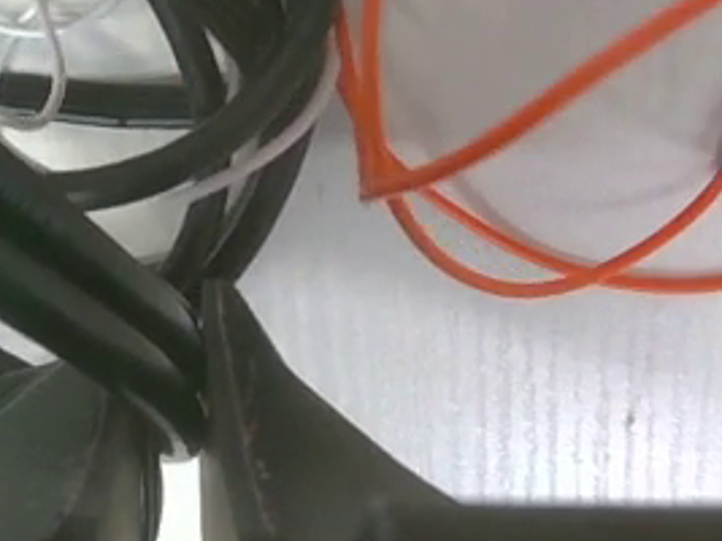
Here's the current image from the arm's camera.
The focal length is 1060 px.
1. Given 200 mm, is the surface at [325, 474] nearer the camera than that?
yes
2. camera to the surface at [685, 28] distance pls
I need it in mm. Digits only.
139
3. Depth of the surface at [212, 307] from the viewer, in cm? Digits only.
13.2
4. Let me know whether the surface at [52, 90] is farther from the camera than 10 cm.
yes
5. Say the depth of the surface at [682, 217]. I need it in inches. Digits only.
5.8
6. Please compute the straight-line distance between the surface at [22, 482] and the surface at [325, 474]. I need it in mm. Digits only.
23
